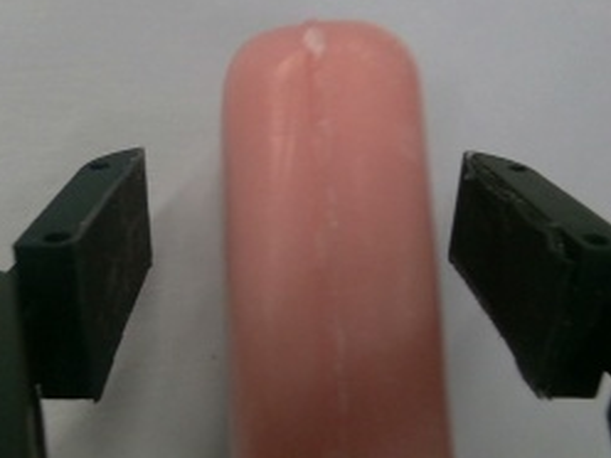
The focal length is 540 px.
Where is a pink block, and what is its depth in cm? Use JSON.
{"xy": [338, 392], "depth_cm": 6.8}
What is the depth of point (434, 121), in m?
0.131
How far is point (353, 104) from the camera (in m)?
0.074
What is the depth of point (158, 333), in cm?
11.9
